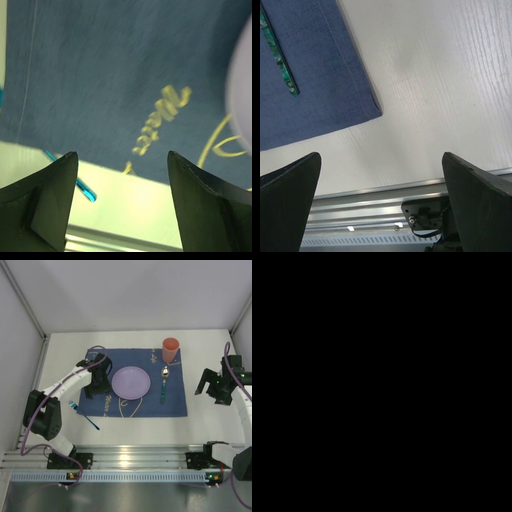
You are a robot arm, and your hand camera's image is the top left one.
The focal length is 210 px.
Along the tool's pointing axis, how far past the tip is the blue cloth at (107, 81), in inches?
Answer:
Roughly 2.9 inches ahead of the tips.
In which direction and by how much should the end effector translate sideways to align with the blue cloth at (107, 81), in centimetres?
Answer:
That's 1.4 centimetres left.
